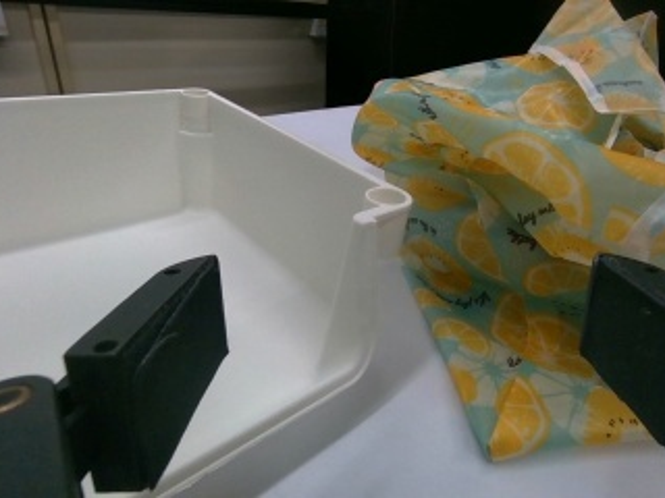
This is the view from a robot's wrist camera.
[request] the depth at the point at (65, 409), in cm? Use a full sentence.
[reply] Along the camera's viewing axis, the point at (65, 409) is 6.7 centimeters out.
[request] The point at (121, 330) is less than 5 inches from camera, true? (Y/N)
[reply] Y
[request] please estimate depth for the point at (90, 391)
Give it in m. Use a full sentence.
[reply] In camera coordinates, the point at (90, 391) has a depth of 0.064 meters.
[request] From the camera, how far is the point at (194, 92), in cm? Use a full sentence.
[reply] The point at (194, 92) sits 29.8 centimeters from the camera.
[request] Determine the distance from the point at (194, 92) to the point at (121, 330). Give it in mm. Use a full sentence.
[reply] The actual distance between the point at (194, 92) and the point at (121, 330) is close to 262 millimeters.
